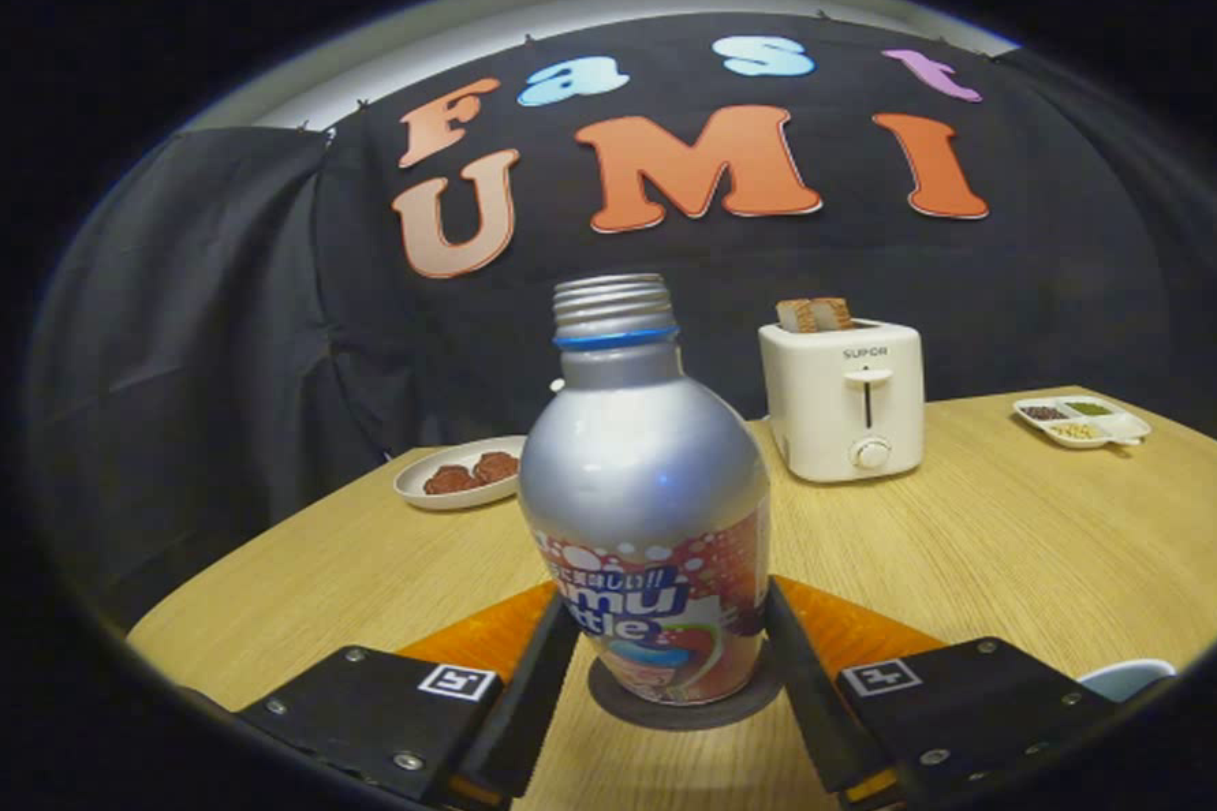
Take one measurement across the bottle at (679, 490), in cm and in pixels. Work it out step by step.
True size ≈ 6.0 cm
Edge pixels: (519, 490), (768, 490)
Size in the image = 768 - 519 = 249 px
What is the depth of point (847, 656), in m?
0.09
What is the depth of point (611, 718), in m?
0.16
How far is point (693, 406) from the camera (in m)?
0.10
